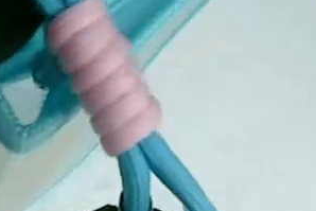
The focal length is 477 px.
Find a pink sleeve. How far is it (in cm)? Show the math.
Position in the image: (104, 86)
Edges: (70, 8), (139, 140)
Size in the image = √((139 − 70)² + (140 − 8)²) = 149 px
Physical size ≈ 3.5 cm
Distance = focal length × physical size / size in the image = 477 × 3.5 / 149 = 11.2 cm
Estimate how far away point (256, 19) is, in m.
0.421
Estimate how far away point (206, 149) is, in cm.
36.0
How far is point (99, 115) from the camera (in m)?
0.115
